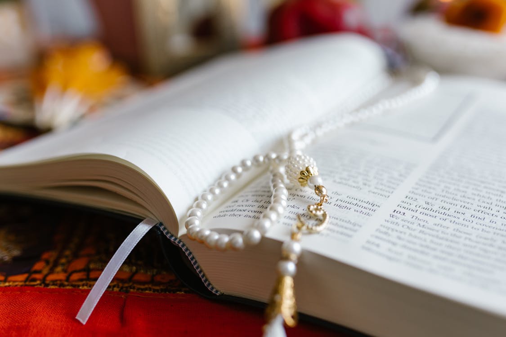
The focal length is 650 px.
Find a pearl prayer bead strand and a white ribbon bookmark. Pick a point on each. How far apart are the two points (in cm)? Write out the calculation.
Pearl prayer bead strand: pixel (290, 174), depth ≈ 34.7 cm
White ribbon bookmark: pixel (113, 268), depth ≈ 32.3 cm
Difference across the image ≈ 10.0 cm
Depth difference = 34.7 − 32.3 = 2.4 cm
Distance = √(difference across the image² + depth difference²) = √(10.0² + 2.4²) = 10.3 cm
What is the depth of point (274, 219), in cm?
31.2
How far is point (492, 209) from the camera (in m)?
0.326
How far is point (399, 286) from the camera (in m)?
0.281
